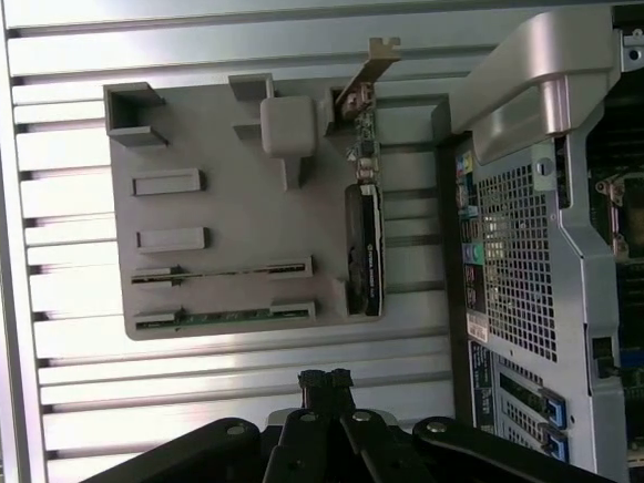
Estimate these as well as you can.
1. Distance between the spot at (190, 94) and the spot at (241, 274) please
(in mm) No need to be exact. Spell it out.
One hundred fifty-four millimetres.
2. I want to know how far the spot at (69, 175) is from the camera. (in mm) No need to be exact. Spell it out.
Three hundred sixty-three millimetres.
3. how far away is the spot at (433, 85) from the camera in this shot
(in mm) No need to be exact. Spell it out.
Three hundred seventy-eight millimetres.
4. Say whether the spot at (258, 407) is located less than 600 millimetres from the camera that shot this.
Yes.
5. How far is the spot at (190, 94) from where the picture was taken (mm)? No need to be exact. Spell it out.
Three hundred sixty millimetres.
